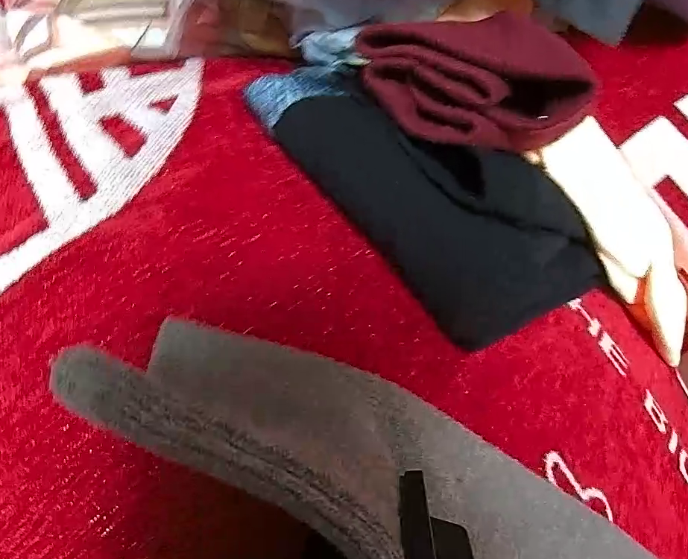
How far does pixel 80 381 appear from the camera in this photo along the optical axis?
0.268ft

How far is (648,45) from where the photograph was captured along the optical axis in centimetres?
28.7

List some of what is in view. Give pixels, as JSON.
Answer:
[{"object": "red cloth", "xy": [125, 274]}, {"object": "grey garment", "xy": [311, 423]}]

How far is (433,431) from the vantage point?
0.406ft

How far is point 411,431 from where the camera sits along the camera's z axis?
121 millimetres

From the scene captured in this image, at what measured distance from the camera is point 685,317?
10.10 inches

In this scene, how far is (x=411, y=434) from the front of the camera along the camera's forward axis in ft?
0.396
